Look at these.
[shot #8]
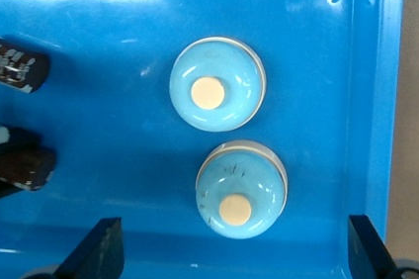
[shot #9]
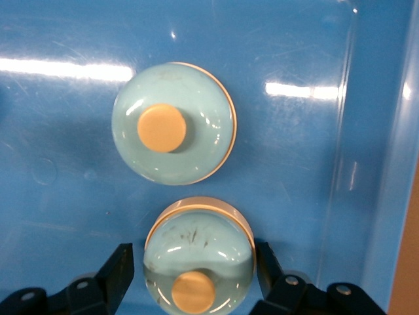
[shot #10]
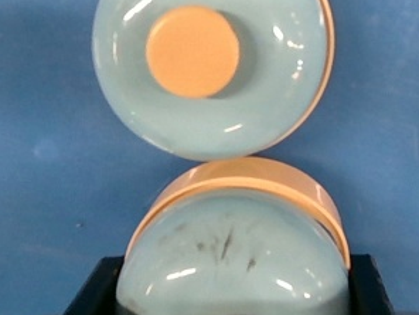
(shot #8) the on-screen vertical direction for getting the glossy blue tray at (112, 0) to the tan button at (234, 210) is down
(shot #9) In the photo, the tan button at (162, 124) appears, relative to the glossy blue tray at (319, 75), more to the left.
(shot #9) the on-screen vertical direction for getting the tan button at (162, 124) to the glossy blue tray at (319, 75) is up
